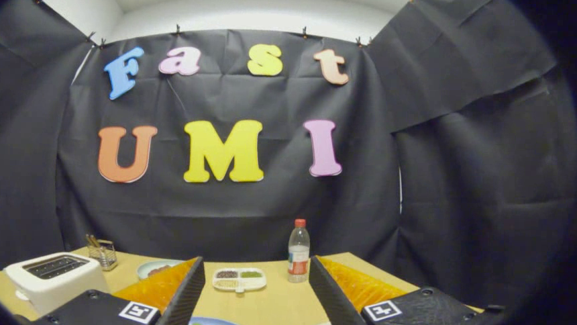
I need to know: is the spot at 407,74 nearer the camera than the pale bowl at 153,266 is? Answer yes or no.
no
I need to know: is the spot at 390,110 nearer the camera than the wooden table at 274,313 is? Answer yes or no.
no
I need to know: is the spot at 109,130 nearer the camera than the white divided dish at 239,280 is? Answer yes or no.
no
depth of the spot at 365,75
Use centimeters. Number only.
113.3
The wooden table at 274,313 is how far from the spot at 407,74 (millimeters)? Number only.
1255
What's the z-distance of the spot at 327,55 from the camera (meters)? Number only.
1.128
